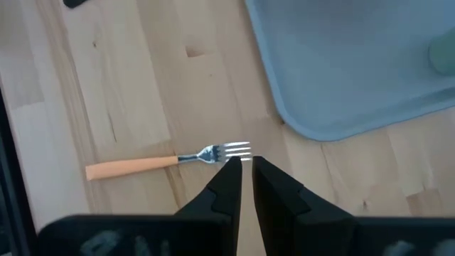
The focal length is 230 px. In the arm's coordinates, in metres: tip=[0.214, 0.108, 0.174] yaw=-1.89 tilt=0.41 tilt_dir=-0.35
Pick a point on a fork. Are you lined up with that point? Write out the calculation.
Fork: at (214, 153)
Spot straight below the gripper: (233, 150)
Error right in the image ≈ -0.025 m
Error up in the image ≈ -0.004 m
Image right, in the arm's axes = (cos(yaw), sin(yaw)) = (cos(-1.89), sin(-1.89)) = (-0.314, -0.949)
Image up, in the arm's axes = (-sin(yaw), cos(yaw)) = (0.949, -0.314)
Move = error right · image right + error up · image up = -0.025 · (-0.314, -0.949) + (-0.004) · (0.949, -0.314) = (0.004, 0.025) m
Goal = tip + move = (0.214, 0.108) + (0.004, 0.025) = (0.218, 0.133) m
Distance to move = √(0.004² + 0.025²) = 0.025 m
Lined up (within 0.02 m)? 0.025 ≥ 0.02, so no
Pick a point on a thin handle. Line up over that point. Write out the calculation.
Thin handle: at (117, 168)
Spot straight below the gripper: (233, 150)
Error right in the image ≈ -0.141 m
Error up in the image ≈ -0.021 m
Image right, in the arm's axes = (cos(yaw), sin(yaw)) = (cos(-1.89), sin(-1.89)) = (-0.314, -0.949)
Image up, in the arm's axes = (-sin(yaw), cos(yaw)) = (0.949, -0.314)
Move = error right · image right + error up · image up = -0.141 · (-0.314, -0.949) + (-0.021) · (0.949, -0.314) = (0.024, 0.140) m
Goal = tip + move = (0.214, 0.108) + (0.024, 0.140) = (0.238, 0.248) m
Distance to move = √(0.024² + 0.140²) = 0.142 m
Lined up before moving (within 0.02 m)? 0.142 ≥ 0.02, so no
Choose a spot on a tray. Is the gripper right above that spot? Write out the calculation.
Tray: at (354, 80)
Spot straight below the gripper: (233, 150)
Error right in the image ≈ 0.165 m
Error up in the image ≈ 0.094 m
Image right, in the arm's axes = (cos(yaw), sin(yaw)) = (cos(-1.89), sin(-1.89)) = (-0.314, -0.949)
Image up, in the arm's axes = (-sin(yaw), cos(yaw)) = (0.949, -0.314)
Move = error right · image right + error up · image up = 0.165 · (-0.314, -0.949) + 0.094 · (0.949, -0.314) = (0.037, -0.186) m
Goal = tip + move = (0.214, 0.108) + (0.037, -0.186) = (0.251, -0.078) m
Distance to move = √(0.037² + (-0.186)²) = 0.190 m
Lined up (within 0.02 m)? 0.190 ≥ 0.02, so no
